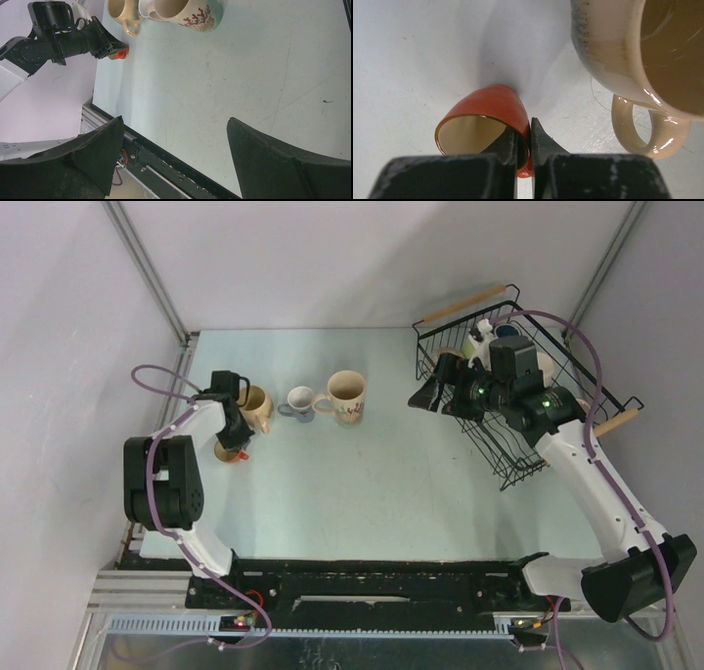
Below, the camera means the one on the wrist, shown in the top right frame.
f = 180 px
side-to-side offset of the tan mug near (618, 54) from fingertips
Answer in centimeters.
3.4 right

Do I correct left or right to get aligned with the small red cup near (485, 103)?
left

